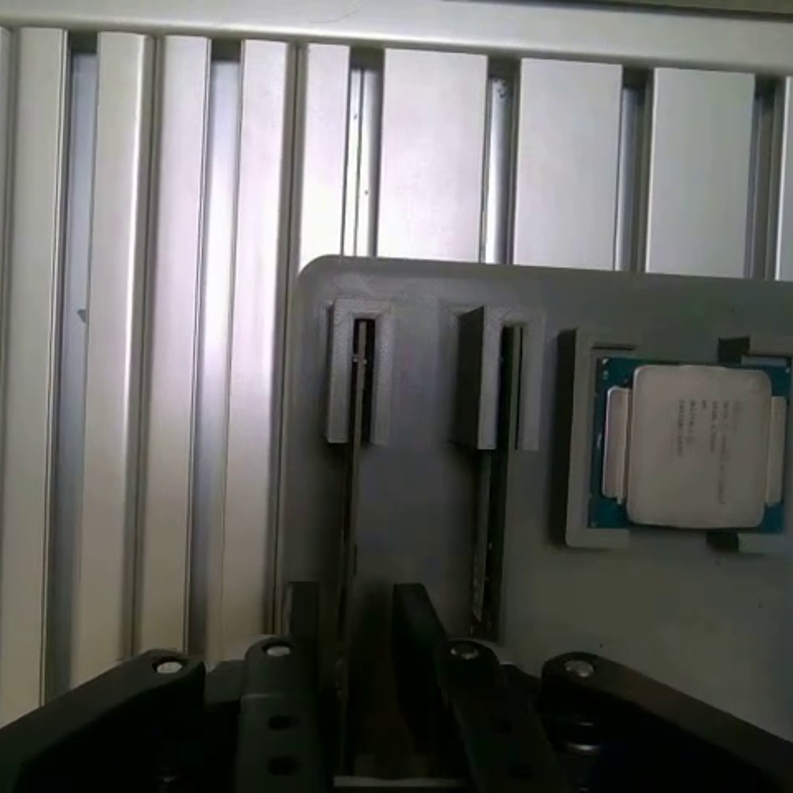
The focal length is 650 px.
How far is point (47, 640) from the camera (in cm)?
18.3
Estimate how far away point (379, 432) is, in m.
0.156
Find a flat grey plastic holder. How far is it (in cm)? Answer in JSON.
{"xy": [638, 636], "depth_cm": 18.1}
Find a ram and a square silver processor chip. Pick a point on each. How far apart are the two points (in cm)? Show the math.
Ram: pixel (354, 479), depth: about 15.4 cm
Square silver processor chip: pixel (694, 443), depth: about 16.7 cm
Gap across the image: about 9.0 cm
Depth gap = 16.7 - 15.4 = 1.3 cm
Straight-line distance = sqrt(gap across the image^2 + depth gap^2) = sqrt(9.0^2 + 1.3^2) = 9.1 cm
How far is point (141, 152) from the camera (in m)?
0.183
